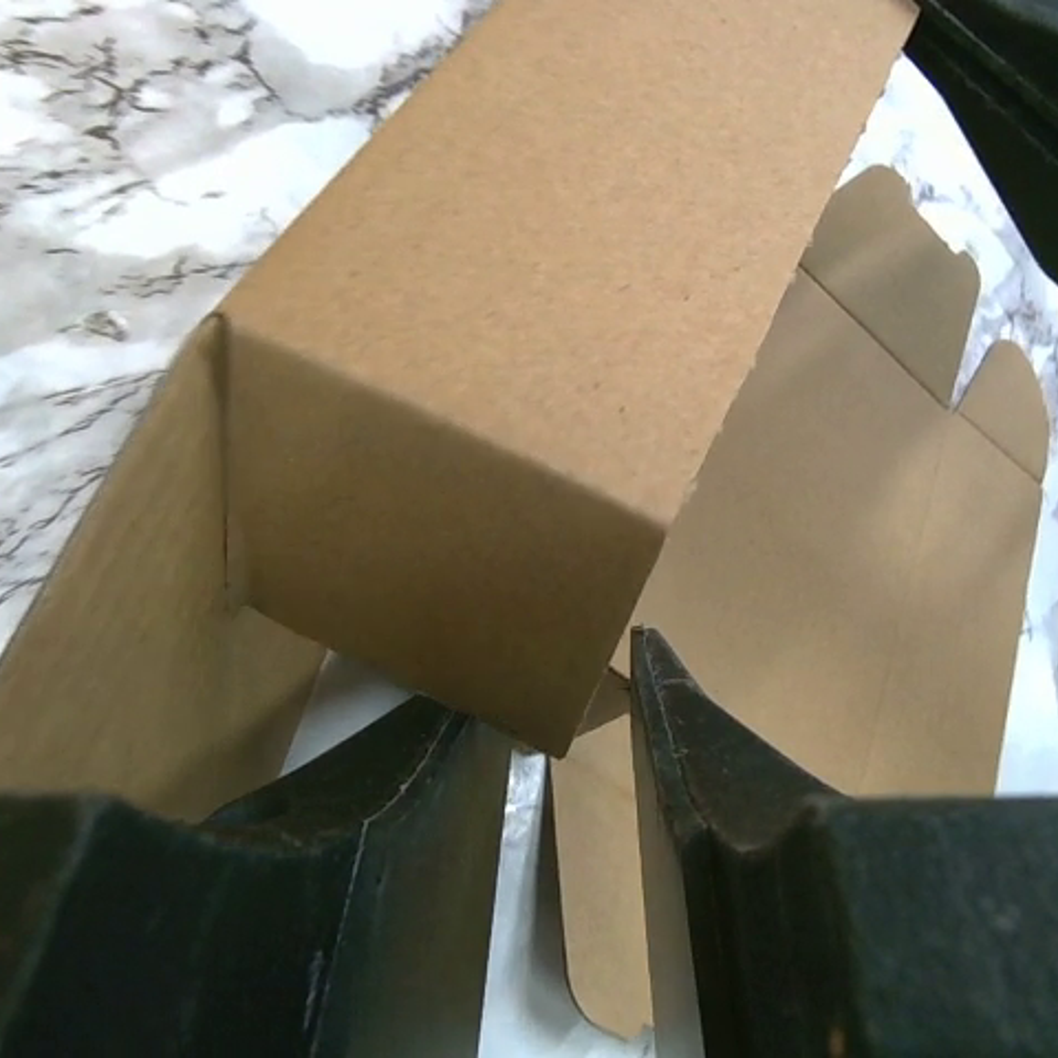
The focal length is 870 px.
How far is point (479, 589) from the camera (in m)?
0.092
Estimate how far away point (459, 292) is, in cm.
8.8
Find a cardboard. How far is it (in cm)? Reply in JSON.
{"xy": [838, 585], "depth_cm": 24.9}
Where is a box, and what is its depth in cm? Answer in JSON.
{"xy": [422, 450], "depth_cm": 8.4}
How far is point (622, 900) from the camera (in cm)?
17.9
